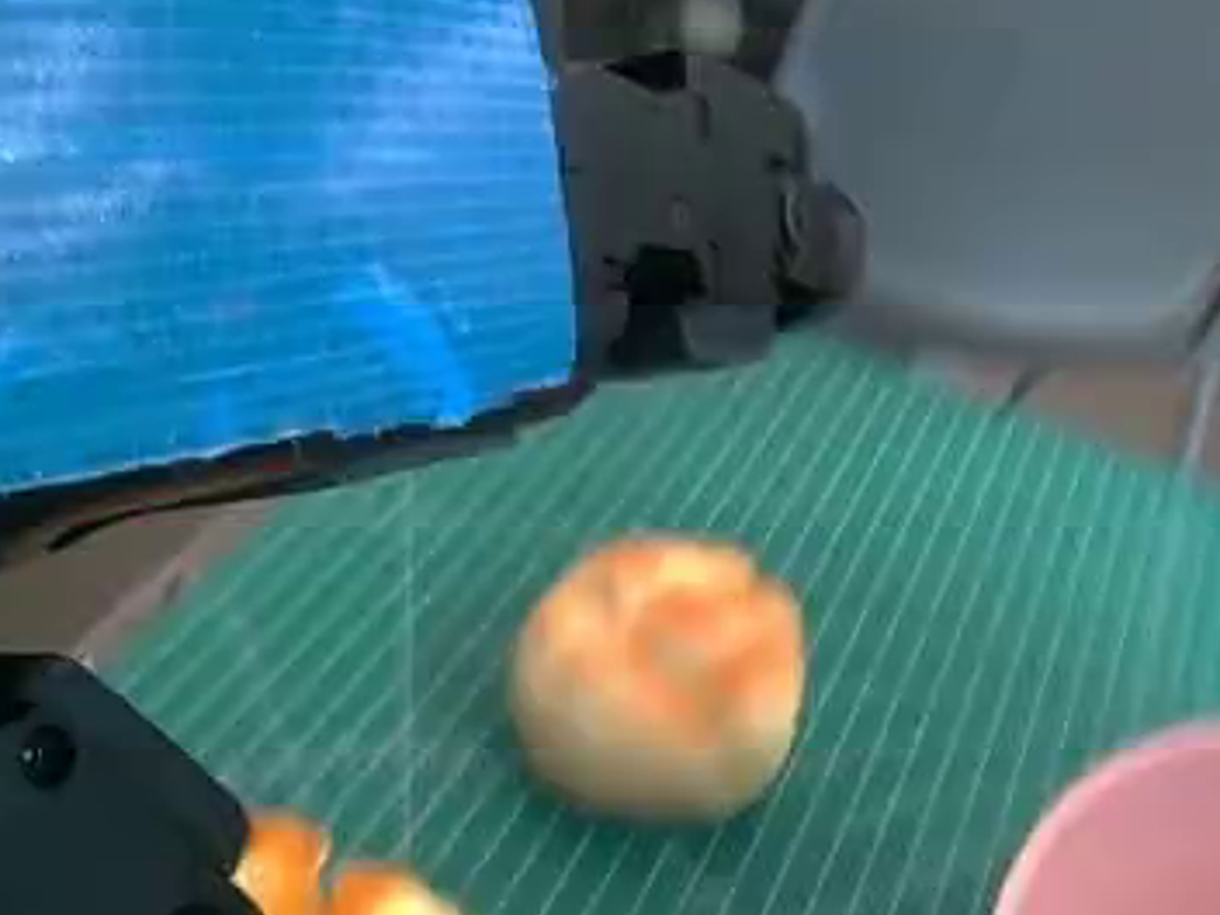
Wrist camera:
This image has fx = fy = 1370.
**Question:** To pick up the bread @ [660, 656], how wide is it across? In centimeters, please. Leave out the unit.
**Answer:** 7.3

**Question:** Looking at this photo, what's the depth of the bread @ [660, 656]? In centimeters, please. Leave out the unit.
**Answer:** 33.2

